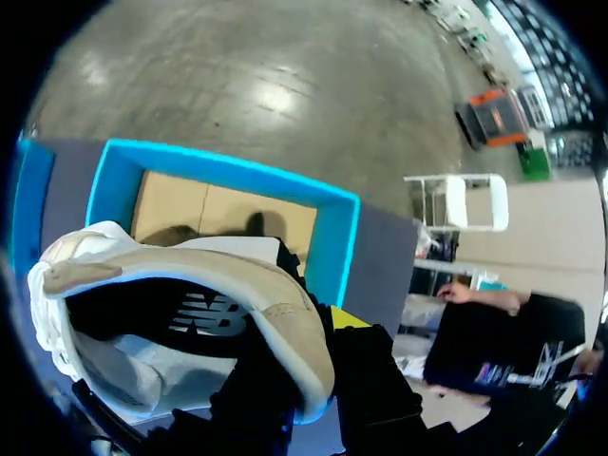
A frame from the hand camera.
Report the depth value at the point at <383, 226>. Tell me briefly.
Somewhere near 0.46 m.

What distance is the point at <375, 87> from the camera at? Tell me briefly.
Around 1.46 m.

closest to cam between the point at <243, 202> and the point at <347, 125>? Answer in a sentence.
The nearer one is the point at <243, 202>.

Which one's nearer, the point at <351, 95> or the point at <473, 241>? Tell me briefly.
Should be the point at <351, 95>.

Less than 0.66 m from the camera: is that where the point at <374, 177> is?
No.

